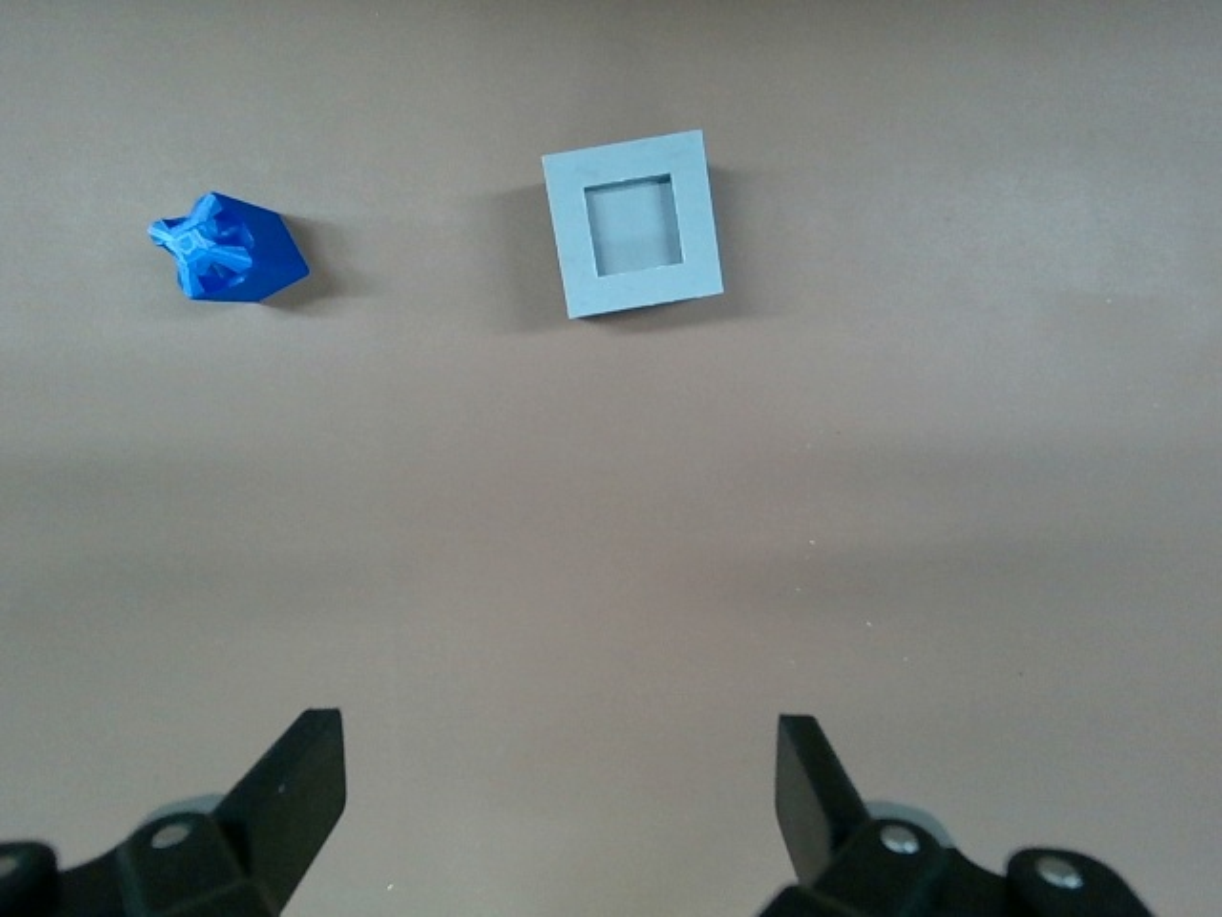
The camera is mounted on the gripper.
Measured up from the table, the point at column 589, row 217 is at 7 cm.
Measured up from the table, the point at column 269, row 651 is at 0 cm.
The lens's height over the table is 51 cm.
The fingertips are 36 cm off the table.
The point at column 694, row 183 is 8 cm above the table.
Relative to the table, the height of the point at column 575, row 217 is 8 cm.
